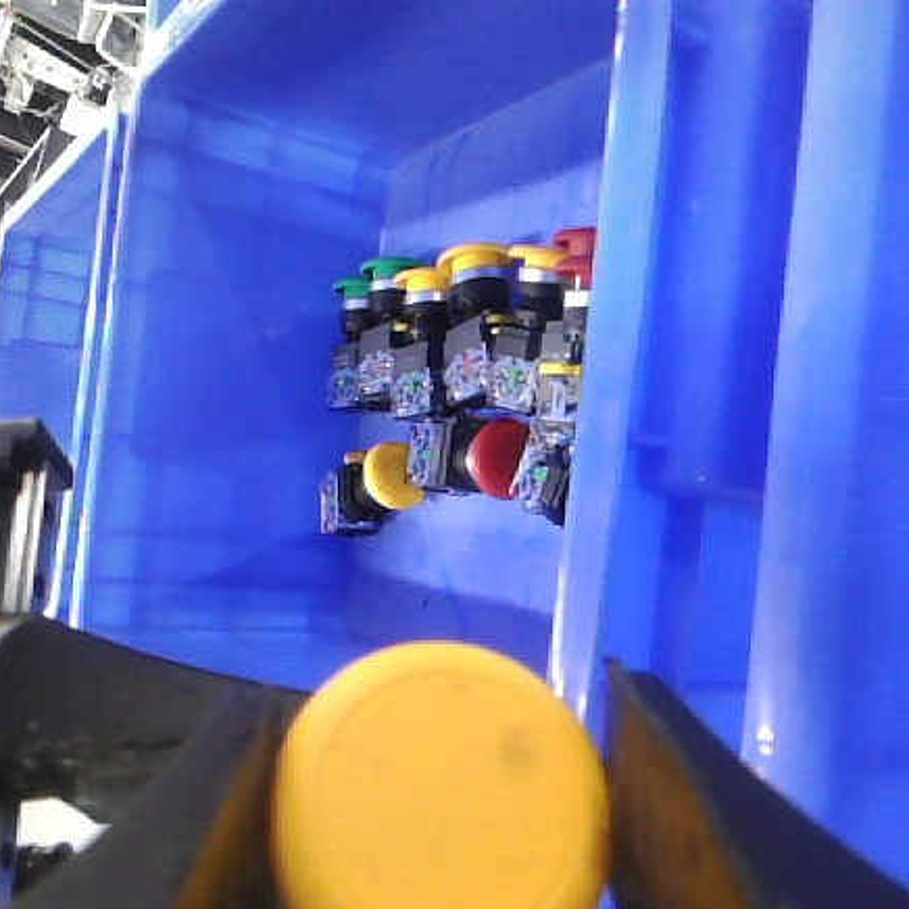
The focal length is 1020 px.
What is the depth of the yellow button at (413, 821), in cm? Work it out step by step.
Actual span ≈ 3.3 cm
Opposite edges: (274, 821), (607, 821)
Span in the image = 607 - 274 = 333 px
Depth = focal length × actual span / span in the image = 1020 × 3.3 / 333 = 10.1 cm
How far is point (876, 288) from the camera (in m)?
0.150
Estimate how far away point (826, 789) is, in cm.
14.6
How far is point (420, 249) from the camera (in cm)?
56.7
